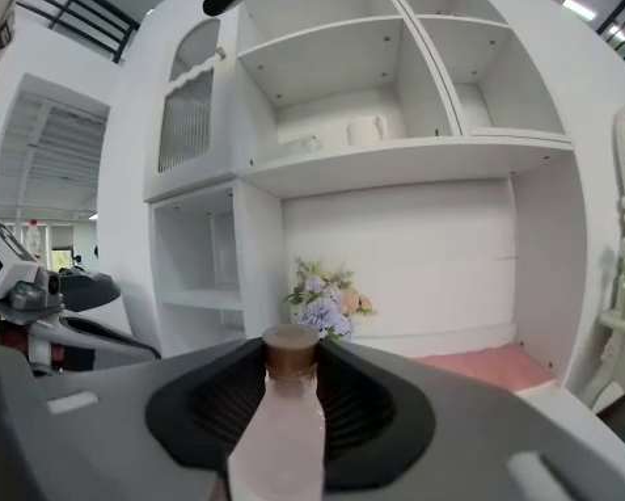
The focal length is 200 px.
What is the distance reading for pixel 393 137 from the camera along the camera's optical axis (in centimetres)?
49.7

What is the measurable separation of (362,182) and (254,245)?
11.93 inches

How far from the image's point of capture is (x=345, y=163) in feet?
1.124

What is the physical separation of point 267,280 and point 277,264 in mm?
68

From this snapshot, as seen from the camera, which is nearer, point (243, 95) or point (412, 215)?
point (243, 95)

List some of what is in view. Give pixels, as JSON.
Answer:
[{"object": "small container", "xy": [290, 432]}]

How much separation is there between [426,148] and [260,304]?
0.434 m

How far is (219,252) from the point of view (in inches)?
25.11

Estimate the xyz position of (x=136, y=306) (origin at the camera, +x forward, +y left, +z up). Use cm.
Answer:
(80.8, 92.7, -30.4)

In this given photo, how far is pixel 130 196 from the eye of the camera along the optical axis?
0.788m

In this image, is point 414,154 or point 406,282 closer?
point 414,154

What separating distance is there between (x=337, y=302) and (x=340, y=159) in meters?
0.280

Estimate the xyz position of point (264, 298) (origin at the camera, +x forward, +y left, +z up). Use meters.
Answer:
(0.427, 0.108, -0.108)

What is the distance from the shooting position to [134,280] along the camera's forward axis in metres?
0.802

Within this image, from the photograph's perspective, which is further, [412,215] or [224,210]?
[224,210]

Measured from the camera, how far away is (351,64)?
400 mm

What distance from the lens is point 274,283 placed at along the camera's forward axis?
48.7cm

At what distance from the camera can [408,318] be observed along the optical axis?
522 millimetres
